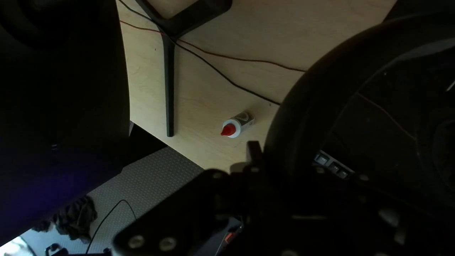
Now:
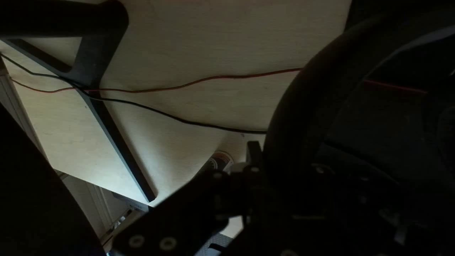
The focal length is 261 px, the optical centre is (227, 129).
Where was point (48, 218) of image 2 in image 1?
[111, 109]
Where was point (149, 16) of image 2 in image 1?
[245, 11]
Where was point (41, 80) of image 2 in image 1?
[129, 16]
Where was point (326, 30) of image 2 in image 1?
hidden
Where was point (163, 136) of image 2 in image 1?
[210, 89]
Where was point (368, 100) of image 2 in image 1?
[351, 103]
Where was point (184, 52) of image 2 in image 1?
[257, 40]
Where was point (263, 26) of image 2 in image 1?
[312, 44]
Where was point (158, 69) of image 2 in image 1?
[233, 44]
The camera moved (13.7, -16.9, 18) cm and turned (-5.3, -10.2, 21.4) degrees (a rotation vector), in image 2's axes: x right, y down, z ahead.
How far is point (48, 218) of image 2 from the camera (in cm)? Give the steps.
Same point in image 1: (111, 109)
Lens distortion: small
With the camera's turn undone = (111, 109) rotated by (5.3, 10.2, -21.4) degrees = (158, 120)
Disparity in x = 158 − 48 = 110 px
Pixels from centre = 158 − 227 = -69 px
Depth = (focal length × move right − pixels from centre × move ahead) ÷ disparity = (261 × 13.7 − (-69) × 18) ÷ 110 = (3575.7 − (-1242)) ÷ 110 = 4817.7 ÷ 110 = 43.8 cm
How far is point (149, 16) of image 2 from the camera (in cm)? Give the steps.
Same point in image 1: (245, 11)
Lens distortion: small
With the camera's turn undone = (245, 11) rotated by (5.3, 10.2, -21.4) degrees = (241, -28)
Disparity in x = 241 − 149 = 92 px
Pixels from centre = 241 − 227 = 14 px
Depth = (focal length × move right − pixels from centre × move ahead) ÷ disparity = (261 × 13.7 − 14 × 18) ÷ 92 = (3575.7 − 252) ÷ 92 = 3323.7 ÷ 92 = 36.1 cm
